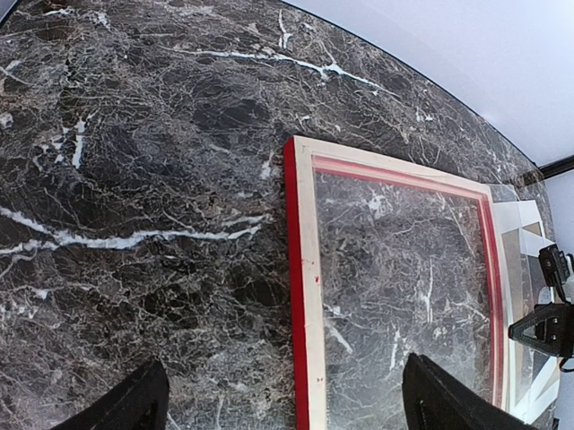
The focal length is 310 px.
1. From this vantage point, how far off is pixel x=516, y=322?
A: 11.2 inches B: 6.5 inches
A: 11.2 inches
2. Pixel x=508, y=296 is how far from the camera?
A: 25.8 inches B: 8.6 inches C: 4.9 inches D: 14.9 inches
D: 14.9 inches
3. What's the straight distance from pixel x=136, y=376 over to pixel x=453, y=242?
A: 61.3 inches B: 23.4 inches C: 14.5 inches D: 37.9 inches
C: 14.5 inches
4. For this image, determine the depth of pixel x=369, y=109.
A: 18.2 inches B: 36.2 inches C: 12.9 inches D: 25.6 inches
C: 12.9 inches
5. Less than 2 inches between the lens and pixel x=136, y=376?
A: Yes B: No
B: No
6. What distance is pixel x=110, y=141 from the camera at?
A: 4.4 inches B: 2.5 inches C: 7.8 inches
C: 7.8 inches
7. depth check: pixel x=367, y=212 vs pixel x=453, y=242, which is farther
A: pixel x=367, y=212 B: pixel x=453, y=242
B: pixel x=453, y=242
